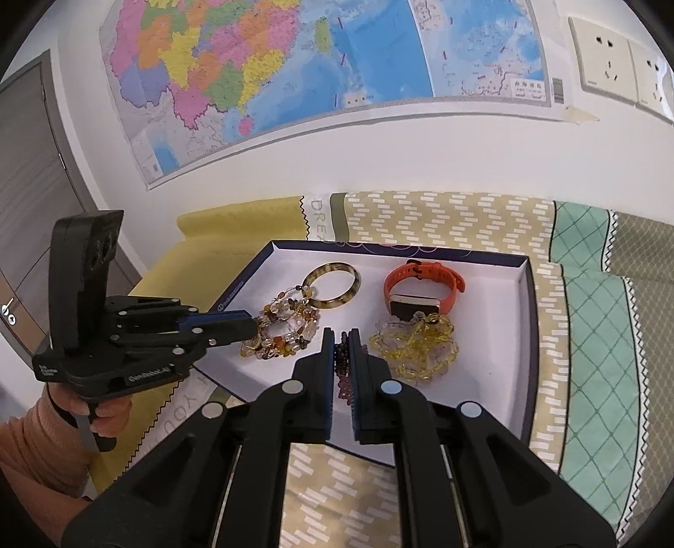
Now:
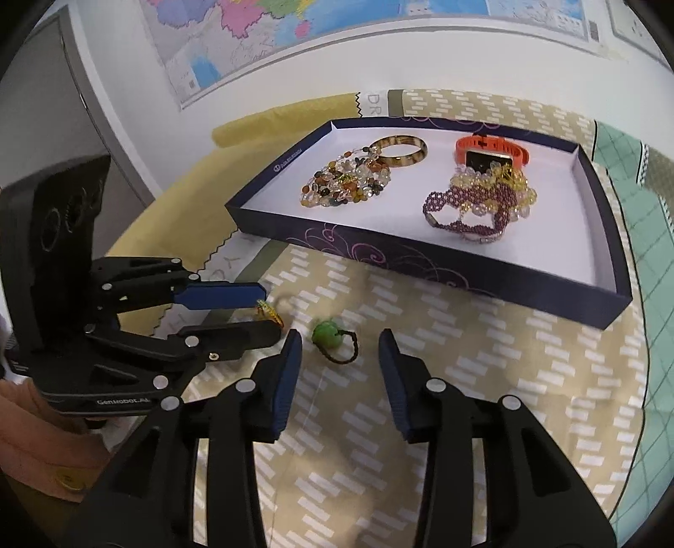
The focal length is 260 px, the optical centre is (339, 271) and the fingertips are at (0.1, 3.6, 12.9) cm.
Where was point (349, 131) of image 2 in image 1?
[289, 252]
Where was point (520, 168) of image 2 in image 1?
[450, 308]
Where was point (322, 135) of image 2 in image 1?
[265, 258]
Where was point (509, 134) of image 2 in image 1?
[446, 256]
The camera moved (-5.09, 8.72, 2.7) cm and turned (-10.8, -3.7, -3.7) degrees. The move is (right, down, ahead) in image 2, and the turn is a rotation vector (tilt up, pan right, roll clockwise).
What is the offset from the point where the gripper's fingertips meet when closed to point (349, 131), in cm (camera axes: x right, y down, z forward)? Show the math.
Match in image 1: (289, 252)
Lens distortion: too large to triangulate
Depth ≈ 29.1 cm
Right of the camera ≈ 1.3 cm
Down from the camera ≈ -17.5 cm
From the fingertips = (right, down, depth) - fingertips = (1.3, -17.5, 29.1) - (0.1, 3.6, 12.9) = (1.2, -21.1, 16.2) cm
Between the fingers? no
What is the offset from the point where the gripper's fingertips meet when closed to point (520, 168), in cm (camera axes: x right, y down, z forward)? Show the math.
Match in image 1: (450, 308)
Lens distortion: too large to triangulate
Depth ≈ 17.2 cm
Right of the camera ≈ 15.7 cm
Down from the camera ≈ -8.9 cm
From the fingertips = (right, down, depth) - fingertips = (15.7, -8.9, 17.2) - (0.1, 3.6, 12.9) = (15.6, -12.5, 4.3) cm
Between the fingers? no
